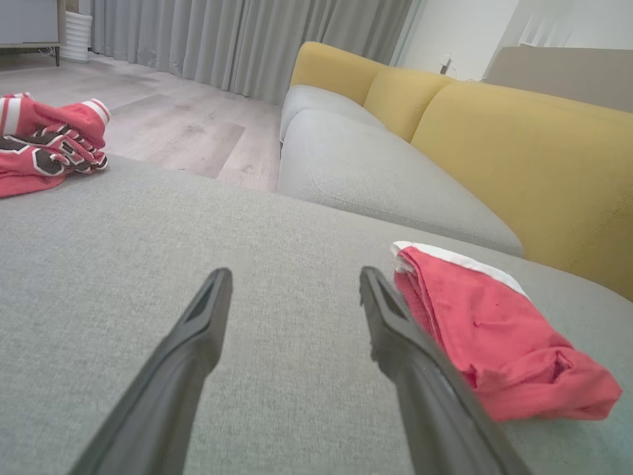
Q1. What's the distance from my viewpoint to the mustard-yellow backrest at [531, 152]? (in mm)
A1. about 901 millimeters

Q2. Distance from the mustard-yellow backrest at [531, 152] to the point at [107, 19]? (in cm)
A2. about 388.4 centimeters

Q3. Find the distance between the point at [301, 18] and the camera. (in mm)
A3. about 3203 millimeters

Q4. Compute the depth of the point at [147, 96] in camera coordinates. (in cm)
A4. about 221.8 centimeters

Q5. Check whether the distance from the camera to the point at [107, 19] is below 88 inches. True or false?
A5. false

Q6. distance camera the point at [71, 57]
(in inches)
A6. about 98.1 inches

